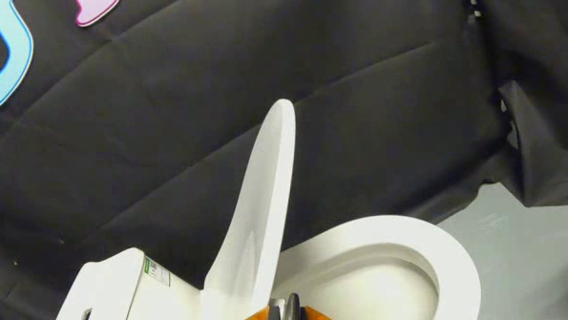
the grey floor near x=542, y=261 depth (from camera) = 24.6 in
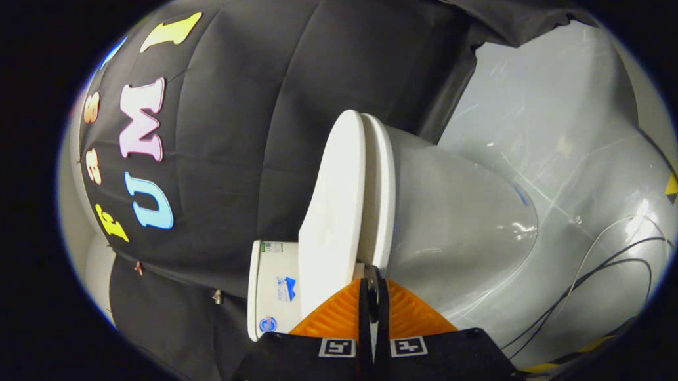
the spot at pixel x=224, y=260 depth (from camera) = 36.2 in
